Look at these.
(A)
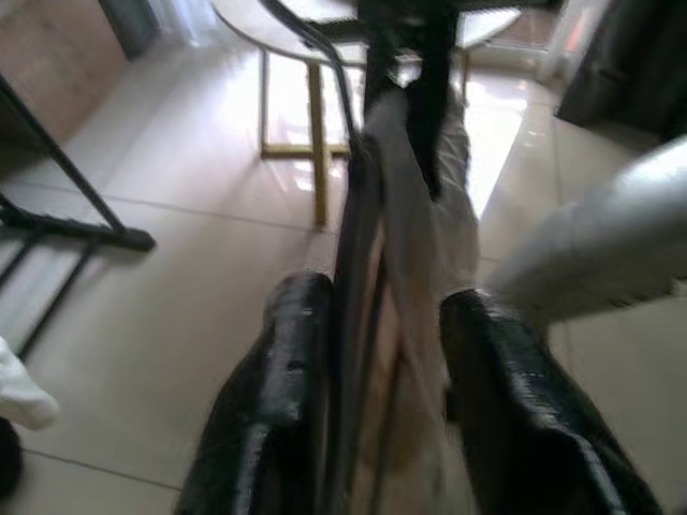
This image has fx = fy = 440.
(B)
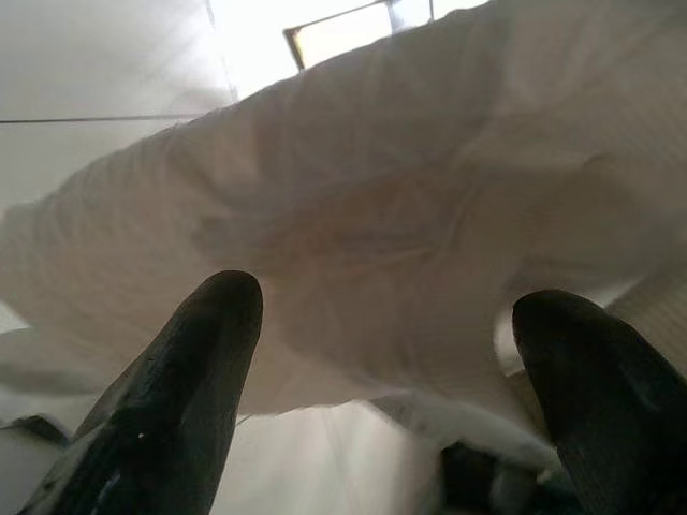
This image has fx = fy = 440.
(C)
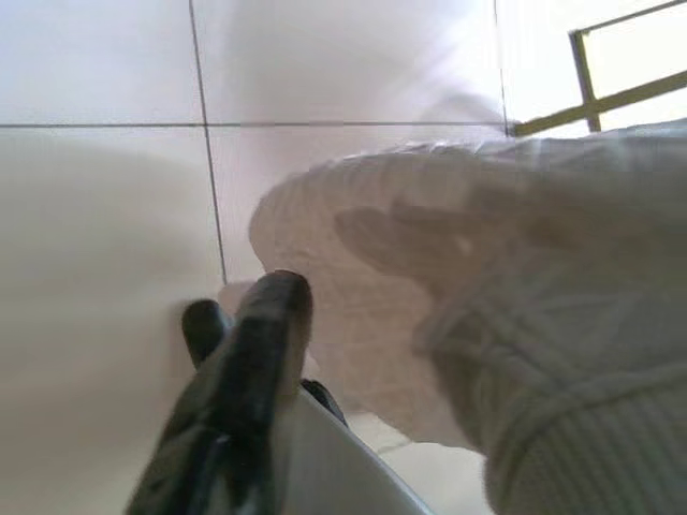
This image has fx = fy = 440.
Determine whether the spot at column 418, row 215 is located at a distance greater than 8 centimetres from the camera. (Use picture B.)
yes
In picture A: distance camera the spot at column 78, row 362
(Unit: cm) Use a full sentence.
Looking through the camera, the spot at column 78, row 362 is about 83.6 centimetres away.
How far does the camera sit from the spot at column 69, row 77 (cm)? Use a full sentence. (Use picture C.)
From where the picture was taken, the spot at column 69, row 77 is about 53.8 centimetres away.
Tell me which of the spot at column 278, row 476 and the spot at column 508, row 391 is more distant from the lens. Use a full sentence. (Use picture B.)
Depth comparison of the spot at column 278, row 476 and the spot at column 508, row 391: the farther is the spot at column 278, row 476.
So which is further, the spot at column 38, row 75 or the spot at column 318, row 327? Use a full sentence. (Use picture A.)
As for the spot at column 38, row 75 and the spot at column 318, row 327, the farther away is the spot at column 38, row 75.
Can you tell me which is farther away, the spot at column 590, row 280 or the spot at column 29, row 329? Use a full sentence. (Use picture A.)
From the camera's viewpoint, the farther of the spot at column 590, row 280 and the spot at column 29, row 329 is the spot at column 29, row 329.
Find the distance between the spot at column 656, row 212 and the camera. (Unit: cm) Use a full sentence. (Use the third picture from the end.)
The z-distance from the camera to the spot at column 656, row 212 is 31.4 centimetres.
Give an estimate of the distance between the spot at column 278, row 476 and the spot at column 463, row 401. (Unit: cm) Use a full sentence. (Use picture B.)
The straight-line distance between the spot at column 278, row 476 and the spot at column 463, row 401 is 83.8 centimetres.
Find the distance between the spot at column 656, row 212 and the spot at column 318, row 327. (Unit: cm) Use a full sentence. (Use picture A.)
The Euclidean distance from the spot at column 656, row 212 to the spot at column 318, row 327 measures 33.5 centimetres.
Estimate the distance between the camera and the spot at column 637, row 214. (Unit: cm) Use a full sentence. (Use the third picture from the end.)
Seen from the camera, the spot at column 637, row 214 lies at a depth of 32.4 centimetres.
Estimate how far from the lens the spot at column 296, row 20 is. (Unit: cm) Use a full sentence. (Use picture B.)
The spot at column 296, row 20 sits 92.9 centimetres from the camera.
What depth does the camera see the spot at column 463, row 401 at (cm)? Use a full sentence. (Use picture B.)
Seen from the camera, the spot at column 463, row 401 lies at a depth of 9.7 centimetres.
